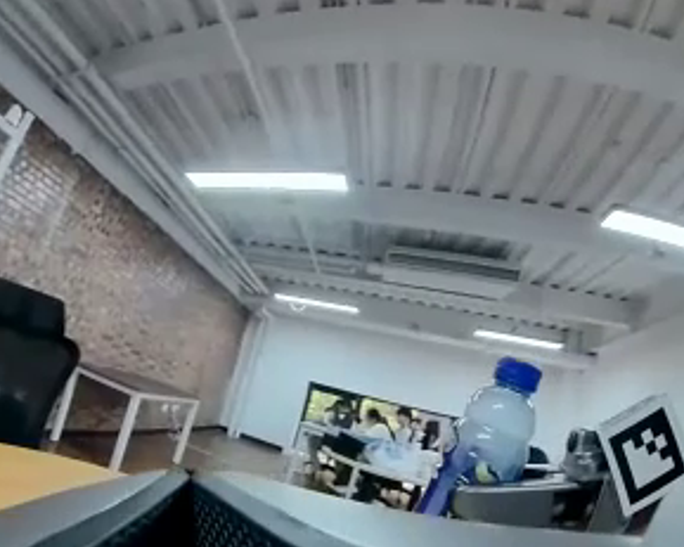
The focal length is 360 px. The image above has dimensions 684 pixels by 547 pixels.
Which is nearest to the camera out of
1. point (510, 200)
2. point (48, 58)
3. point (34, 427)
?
point (34, 427)

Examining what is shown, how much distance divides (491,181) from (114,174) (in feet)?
10.038

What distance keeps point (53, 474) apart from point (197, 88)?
2.589m

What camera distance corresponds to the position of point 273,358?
5741 millimetres

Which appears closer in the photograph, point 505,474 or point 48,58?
point 505,474

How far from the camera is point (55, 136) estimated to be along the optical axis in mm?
1905

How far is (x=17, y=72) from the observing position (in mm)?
1482

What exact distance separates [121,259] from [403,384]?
4.414m

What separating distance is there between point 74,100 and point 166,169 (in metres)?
0.950

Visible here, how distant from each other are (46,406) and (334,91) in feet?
7.792

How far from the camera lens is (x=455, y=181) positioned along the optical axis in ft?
9.837

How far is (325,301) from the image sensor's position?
5.296 meters

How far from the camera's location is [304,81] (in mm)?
2245

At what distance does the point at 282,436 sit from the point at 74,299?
4.107 metres

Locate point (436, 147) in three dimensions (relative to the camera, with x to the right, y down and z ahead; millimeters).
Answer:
(710, -886, 2685)

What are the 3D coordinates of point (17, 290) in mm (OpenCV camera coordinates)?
(-1056, 49, 860)

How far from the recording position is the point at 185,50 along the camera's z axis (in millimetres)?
1754

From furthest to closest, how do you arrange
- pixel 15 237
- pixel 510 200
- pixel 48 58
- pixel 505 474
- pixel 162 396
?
pixel 510 200, pixel 162 396, pixel 15 237, pixel 48 58, pixel 505 474

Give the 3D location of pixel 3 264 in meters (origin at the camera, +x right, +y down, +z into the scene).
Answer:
(-2.108, -0.087, 1.594)

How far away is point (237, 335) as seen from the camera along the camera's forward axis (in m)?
5.965

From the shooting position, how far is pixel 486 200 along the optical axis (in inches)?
123.18

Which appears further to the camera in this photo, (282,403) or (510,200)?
(282,403)
